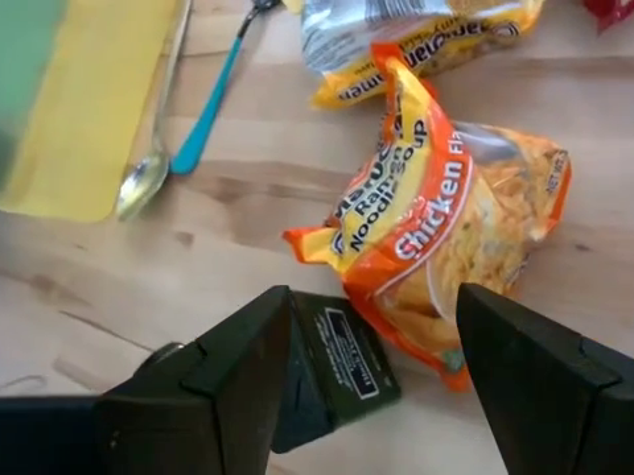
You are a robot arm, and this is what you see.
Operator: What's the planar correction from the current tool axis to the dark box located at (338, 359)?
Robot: Left by 1.2 centimetres, down by 5.9 centimetres
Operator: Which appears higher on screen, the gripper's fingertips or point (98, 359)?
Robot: The gripper's fingertips
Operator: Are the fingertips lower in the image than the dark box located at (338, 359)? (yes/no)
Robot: No
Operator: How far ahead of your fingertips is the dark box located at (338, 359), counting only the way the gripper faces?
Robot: Approx. 5.9 centimetres
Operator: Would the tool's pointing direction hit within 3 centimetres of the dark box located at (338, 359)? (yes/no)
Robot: No
